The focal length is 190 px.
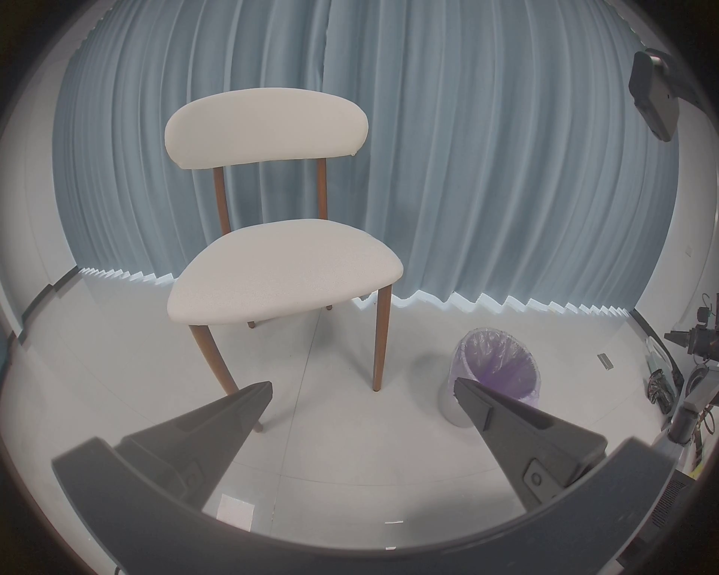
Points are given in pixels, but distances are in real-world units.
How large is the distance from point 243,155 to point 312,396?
68.9cm

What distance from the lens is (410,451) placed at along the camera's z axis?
41.6 centimetres

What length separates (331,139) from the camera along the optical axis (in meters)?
0.398

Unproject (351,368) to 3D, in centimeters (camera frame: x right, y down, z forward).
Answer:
(-2.7, 27.7, 63.4)

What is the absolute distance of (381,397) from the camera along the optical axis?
55.2 cm

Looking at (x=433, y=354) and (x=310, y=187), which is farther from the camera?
(x=433, y=354)

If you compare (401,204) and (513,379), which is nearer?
(513,379)

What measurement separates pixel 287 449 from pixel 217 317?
1.414 ft

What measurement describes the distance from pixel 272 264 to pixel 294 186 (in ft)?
1.684

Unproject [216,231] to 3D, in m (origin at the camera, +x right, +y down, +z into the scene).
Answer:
(-0.612, -0.238, 0.695)

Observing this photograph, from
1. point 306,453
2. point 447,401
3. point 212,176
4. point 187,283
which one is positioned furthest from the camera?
point 212,176

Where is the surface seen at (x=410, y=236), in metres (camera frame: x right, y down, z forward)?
(0.205, -0.209, 0.759)

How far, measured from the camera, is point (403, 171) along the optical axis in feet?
2.086

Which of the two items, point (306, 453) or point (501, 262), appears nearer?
point (306, 453)

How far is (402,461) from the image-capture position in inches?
15.54

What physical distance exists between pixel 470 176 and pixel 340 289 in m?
0.686

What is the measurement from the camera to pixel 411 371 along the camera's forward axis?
63.3 centimetres

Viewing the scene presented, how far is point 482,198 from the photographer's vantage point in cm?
69.4

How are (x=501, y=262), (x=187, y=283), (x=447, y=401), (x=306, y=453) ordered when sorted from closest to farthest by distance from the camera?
(x=187, y=283) < (x=306, y=453) < (x=447, y=401) < (x=501, y=262)

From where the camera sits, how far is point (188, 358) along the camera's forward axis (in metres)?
0.551

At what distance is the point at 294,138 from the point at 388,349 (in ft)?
2.391

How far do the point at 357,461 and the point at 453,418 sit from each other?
0.295 m

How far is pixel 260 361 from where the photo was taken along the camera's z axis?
0.615 meters
